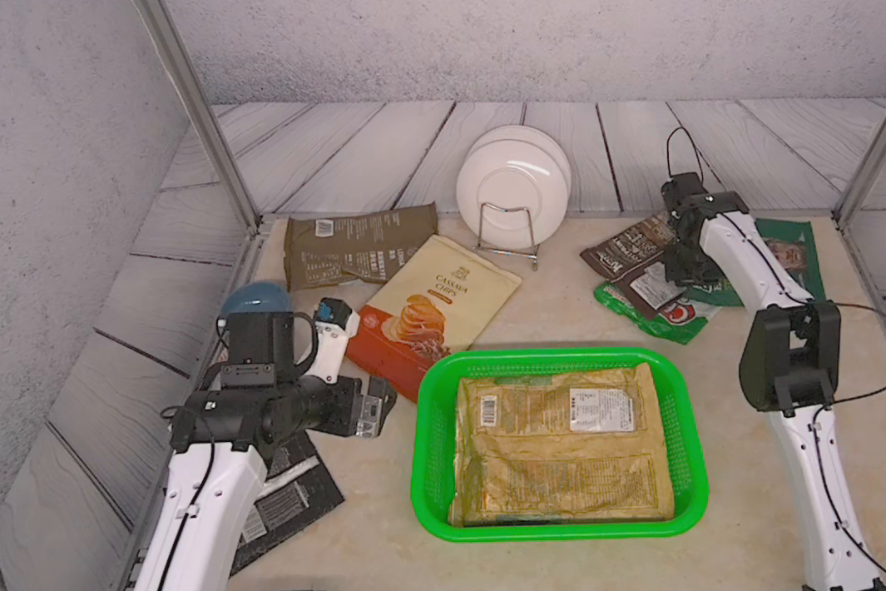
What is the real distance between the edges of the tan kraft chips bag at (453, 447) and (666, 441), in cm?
29.8
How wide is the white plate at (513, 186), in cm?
20.4
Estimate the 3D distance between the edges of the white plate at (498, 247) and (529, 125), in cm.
22.1
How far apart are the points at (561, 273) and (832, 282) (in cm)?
48.9
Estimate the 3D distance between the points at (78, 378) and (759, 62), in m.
1.08
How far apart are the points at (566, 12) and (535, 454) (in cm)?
65.9
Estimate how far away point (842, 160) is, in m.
1.17
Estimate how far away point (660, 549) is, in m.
0.83
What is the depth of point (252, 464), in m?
0.51
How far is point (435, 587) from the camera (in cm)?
80.9
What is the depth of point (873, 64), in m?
1.03
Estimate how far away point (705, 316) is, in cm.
106.9
